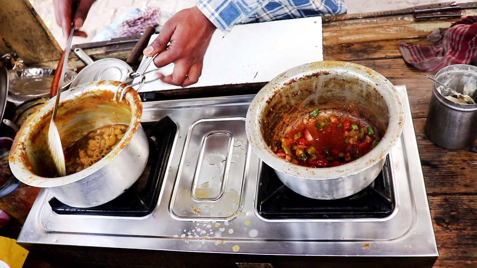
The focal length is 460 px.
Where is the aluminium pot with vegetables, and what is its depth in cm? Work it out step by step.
Location: (325, 127)
Edge pixels: (248, 138), (403, 115)
Span in pixels = sqrt((403 - 248)^2 + (138 - 115)^2) = 157 px
True span ≈ 25.3 cm
Depth = focal length * true span / span in pixels = 460 * 25.3 / 157 = 74.1 cm
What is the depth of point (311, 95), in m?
0.790
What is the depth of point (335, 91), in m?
0.777
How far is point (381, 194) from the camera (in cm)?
70.8
